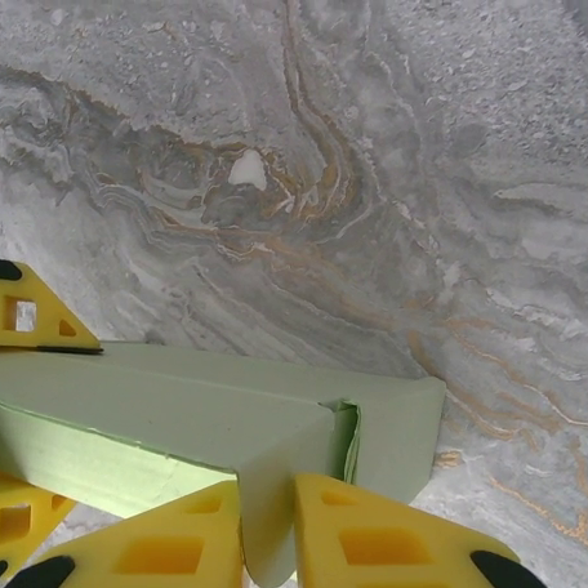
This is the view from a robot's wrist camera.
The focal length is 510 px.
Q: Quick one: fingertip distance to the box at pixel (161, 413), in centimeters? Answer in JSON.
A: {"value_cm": 2.9}
